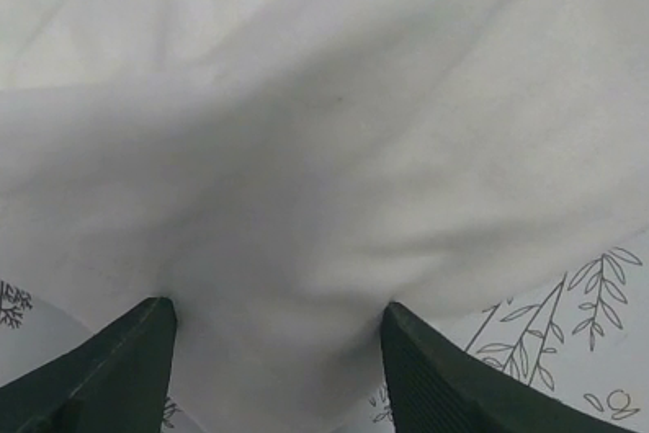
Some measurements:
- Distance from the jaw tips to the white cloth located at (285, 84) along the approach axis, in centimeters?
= 2.7
